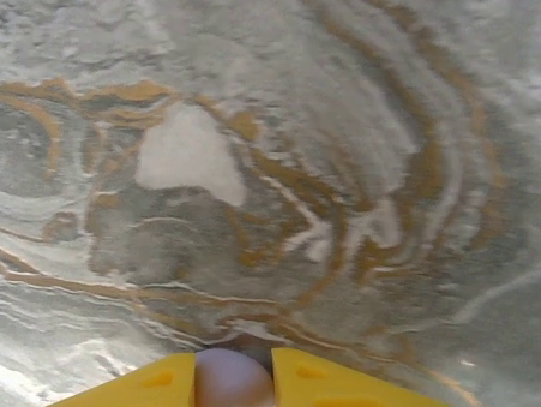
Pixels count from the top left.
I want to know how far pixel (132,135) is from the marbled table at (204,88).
approximately 1.7 cm
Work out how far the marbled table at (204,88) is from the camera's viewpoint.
approximately 8.2 cm
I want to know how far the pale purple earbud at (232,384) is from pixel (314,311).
approximately 2.1 cm
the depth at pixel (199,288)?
approximately 9.4 cm
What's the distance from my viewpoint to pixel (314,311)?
approximately 9.1 cm
